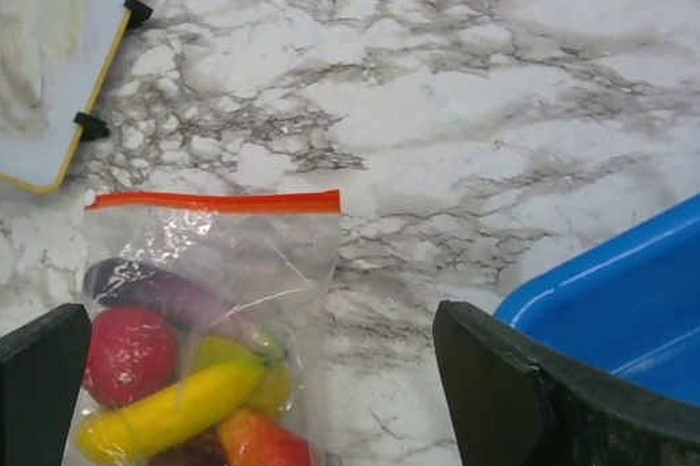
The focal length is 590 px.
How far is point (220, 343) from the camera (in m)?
0.41
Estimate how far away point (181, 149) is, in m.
0.57
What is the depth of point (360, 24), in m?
0.54
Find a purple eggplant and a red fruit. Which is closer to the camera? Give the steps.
Purple eggplant: pixel (119, 281), depth: about 44.4 cm
Red fruit: pixel (131, 358), depth: about 39.7 cm
Comparison: 39.7 < 44.4
Closer to the camera: red fruit
